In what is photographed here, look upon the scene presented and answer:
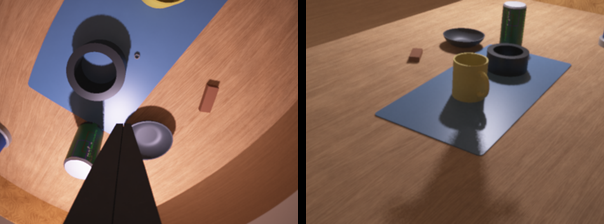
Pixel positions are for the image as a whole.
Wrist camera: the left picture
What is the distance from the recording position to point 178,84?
1.138 ft

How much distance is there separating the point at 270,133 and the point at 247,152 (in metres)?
0.307

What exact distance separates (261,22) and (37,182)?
861 millimetres

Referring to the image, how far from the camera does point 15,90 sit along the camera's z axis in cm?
31.7

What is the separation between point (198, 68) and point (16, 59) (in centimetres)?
40.2

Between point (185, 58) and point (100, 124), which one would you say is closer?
point (185, 58)

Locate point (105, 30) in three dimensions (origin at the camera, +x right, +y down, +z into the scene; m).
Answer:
(-0.077, -0.150, 0.276)

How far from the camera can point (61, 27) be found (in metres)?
0.261

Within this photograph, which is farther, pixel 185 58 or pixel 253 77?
pixel 253 77

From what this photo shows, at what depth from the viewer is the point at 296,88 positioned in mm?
372

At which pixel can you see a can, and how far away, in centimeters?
[84,149], 29.6 centimeters

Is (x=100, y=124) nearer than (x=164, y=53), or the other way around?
(x=164, y=53)

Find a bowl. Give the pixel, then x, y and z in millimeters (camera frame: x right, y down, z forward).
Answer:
(152, 138), at (10, 67, 415)

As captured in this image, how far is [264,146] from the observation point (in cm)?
146.2

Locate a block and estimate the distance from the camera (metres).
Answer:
(208, 98), 0.353 metres

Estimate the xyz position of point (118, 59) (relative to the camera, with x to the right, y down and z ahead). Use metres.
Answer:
(-0.050, -0.085, 0.261)

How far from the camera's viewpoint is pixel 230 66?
13.05 inches

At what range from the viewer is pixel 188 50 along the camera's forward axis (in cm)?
31.0

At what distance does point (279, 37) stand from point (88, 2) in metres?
0.427

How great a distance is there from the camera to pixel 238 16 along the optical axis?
0.896ft
